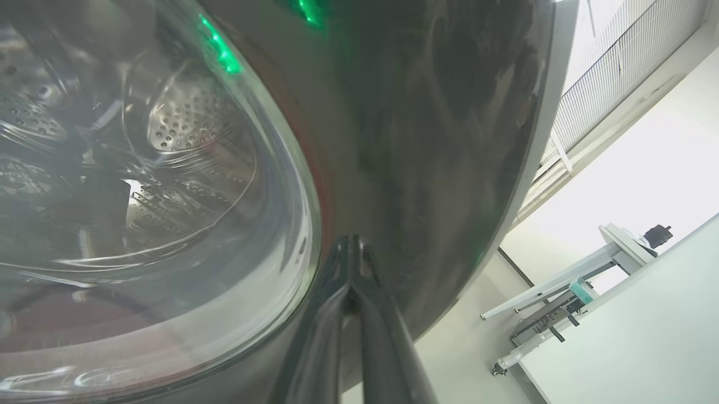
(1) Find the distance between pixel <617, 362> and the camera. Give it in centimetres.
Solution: 106
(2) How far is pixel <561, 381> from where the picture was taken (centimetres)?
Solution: 117
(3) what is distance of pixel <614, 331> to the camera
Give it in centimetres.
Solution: 109
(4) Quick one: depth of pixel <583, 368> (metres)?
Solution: 1.13
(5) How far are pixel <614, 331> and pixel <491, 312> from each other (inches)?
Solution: 24
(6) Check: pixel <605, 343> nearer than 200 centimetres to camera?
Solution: yes
